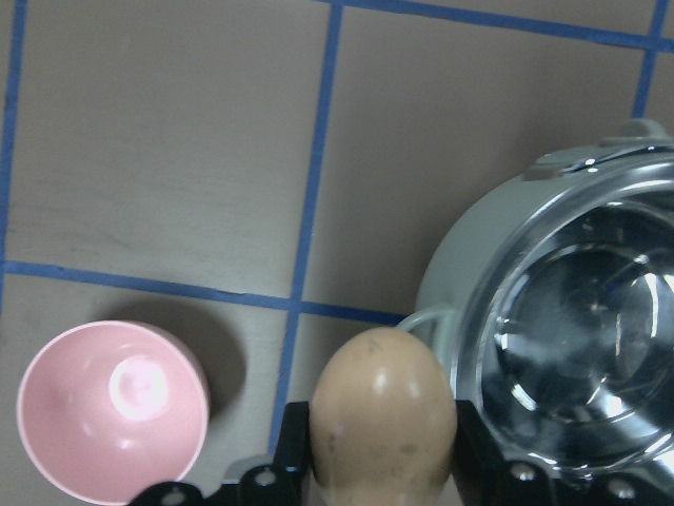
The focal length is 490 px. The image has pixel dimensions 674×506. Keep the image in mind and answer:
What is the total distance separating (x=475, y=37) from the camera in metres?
0.371

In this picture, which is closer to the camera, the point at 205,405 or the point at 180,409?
the point at 205,405

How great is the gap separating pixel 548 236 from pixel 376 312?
0.166 meters

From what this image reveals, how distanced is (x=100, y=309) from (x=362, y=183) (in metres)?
0.233

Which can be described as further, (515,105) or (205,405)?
(515,105)

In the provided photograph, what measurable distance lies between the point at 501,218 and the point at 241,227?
20.0 cm

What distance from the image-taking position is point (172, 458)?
1.196 ft

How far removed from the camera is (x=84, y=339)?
361mm

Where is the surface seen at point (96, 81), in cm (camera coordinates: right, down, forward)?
(-18.9, -13.2, 37.5)

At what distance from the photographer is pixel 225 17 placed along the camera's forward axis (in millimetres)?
370

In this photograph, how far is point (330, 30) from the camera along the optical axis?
0.371m

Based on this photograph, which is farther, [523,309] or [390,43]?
[390,43]

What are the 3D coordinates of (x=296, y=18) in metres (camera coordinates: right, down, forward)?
(-0.034, -0.178, 0.370)

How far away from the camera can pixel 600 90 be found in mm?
374

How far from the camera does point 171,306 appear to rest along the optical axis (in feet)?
1.283

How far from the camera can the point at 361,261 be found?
38.7 centimetres

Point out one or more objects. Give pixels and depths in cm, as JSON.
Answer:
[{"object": "smooth tan egg", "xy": [381, 410], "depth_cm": 12.4}]

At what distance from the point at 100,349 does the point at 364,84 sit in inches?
11.37
